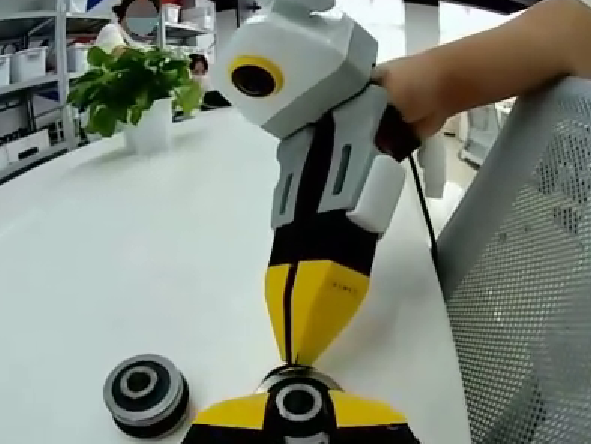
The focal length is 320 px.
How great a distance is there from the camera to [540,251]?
0.149m

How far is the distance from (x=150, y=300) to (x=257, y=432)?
0.166 meters

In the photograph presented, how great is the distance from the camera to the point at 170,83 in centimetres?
68.9

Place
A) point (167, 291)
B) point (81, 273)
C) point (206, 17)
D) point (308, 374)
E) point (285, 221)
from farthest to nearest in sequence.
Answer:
point (206, 17) > point (81, 273) > point (167, 291) > point (285, 221) > point (308, 374)

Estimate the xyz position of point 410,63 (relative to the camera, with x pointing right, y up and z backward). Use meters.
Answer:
(0.078, 0.112, -0.192)

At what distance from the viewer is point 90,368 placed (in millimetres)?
149

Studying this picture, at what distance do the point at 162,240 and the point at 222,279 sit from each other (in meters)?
0.102

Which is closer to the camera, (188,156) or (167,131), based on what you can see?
(188,156)

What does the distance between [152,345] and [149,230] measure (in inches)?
6.98

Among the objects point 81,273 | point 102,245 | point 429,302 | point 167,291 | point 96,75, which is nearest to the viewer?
point 429,302

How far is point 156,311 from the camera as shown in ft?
0.658

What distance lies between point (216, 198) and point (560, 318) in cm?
36.8

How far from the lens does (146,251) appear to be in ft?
0.912

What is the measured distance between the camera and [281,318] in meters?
0.144

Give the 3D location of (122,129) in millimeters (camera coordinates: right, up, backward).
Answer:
(-456, 251, -726)

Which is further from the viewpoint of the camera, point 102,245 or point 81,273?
point 102,245

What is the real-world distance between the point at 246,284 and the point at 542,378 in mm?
200

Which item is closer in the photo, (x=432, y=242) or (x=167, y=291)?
(x=167, y=291)

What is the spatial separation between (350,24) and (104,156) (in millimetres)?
884

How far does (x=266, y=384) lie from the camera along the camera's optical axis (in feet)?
0.424

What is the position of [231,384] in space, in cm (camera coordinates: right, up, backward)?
(-3.4, -8.3, -14.6)

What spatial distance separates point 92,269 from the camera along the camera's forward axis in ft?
0.823

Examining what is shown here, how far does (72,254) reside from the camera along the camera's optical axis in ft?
0.919
